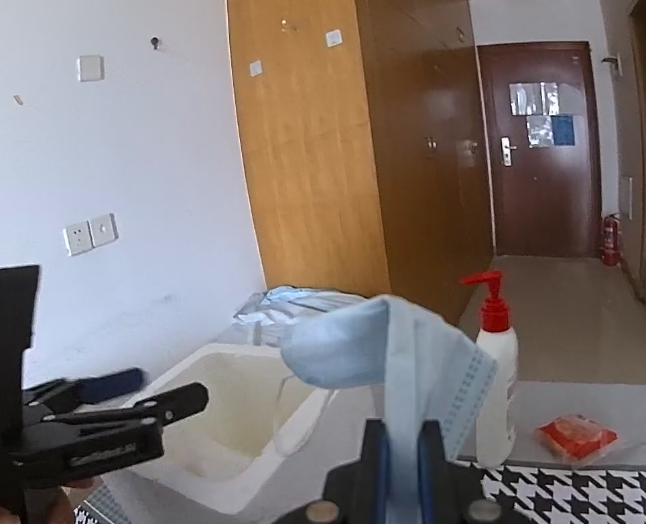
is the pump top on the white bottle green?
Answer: no, it's red
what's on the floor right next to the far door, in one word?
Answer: extinguisher
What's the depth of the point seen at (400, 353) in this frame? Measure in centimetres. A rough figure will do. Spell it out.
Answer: twelve centimetres
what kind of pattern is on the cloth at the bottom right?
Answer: black and white houndstooth
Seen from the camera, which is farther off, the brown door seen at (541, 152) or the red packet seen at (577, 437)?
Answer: the brown door
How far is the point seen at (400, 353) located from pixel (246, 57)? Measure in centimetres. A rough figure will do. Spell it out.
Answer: one hundred seventy-three centimetres
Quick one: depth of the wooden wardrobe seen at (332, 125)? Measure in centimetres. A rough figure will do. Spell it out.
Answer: one hundred forty-five centimetres
